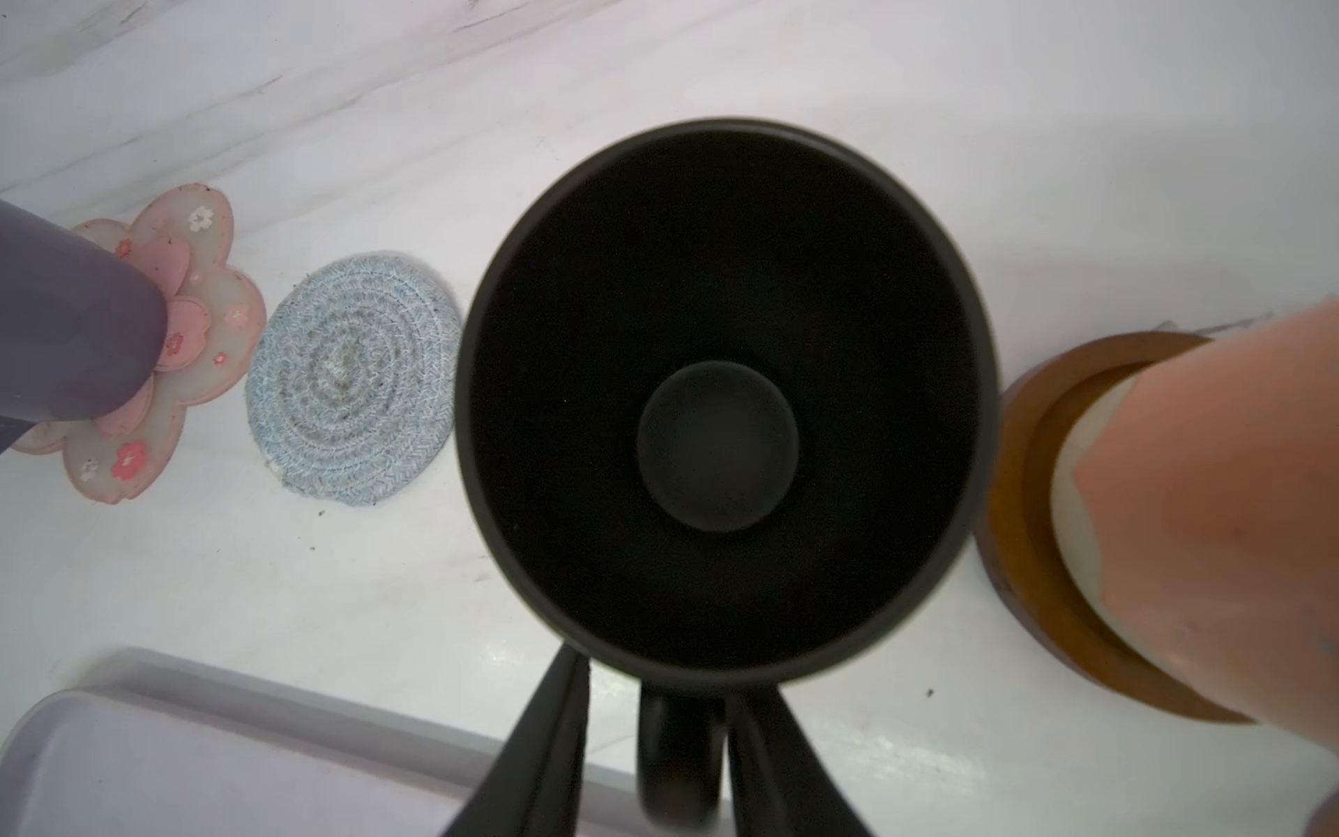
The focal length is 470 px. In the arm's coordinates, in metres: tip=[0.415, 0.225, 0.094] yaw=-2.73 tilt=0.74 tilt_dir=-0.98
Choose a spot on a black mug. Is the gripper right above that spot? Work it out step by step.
Black mug: pixel (717, 405)
Going straight down, the gripper lands at: (656, 668)
Offset right in the image ≈ 0.012 m
Offset up in the image ≈ 0.066 m
Image right, in the arm's axes = (cos(yaw), sin(yaw)) = (cos(-2.73), sin(-2.73)) = (-0.916, -0.400)
Image up, in the arm's axes = (-sin(yaw), cos(yaw)) = (0.400, -0.916)
Move = offset right × image right + offset up × image up = 0.012 × (-0.916, -0.400) + 0.066 × (0.400, -0.916) = (0.015, -0.065) m
Goal = tip + move = (0.415, 0.225) + (0.015, -0.065) = (0.430, 0.160) m
Length of the move = √(0.015² + (-0.065)²) = 0.067 m
Lined up (within 0.02 m)? 0.067 ≥ 0.02, so no
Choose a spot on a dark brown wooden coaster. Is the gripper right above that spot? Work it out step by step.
Dark brown wooden coaster: pixel (1015, 522)
Going straight down, the gripper lands at: (656, 668)
Offset right in the image ≈ 0.106 m
Offset up in the image ≈ 0.029 m
Image right, in the arm's axes = (cos(yaw), sin(yaw)) = (cos(-2.73), sin(-2.73)) = (-0.916, -0.400)
Image up, in the arm's axes = (-sin(yaw), cos(yaw)) = (0.400, -0.916)
Move = offset right × image right + offset up × image up = 0.106 × (-0.916, -0.400) + 0.029 × (0.400, -0.916) = (-0.085, -0.069) m
Goal = tip + move = (0.415, 0.225) + (-0.085, -0.069) = (0.330, 0.156) m
Length of the move = √((-0.085)² + (-0.069)²) = 0.109 m
Lined up (within 0.02 m)? 0.109 ≥ 0.02, so no
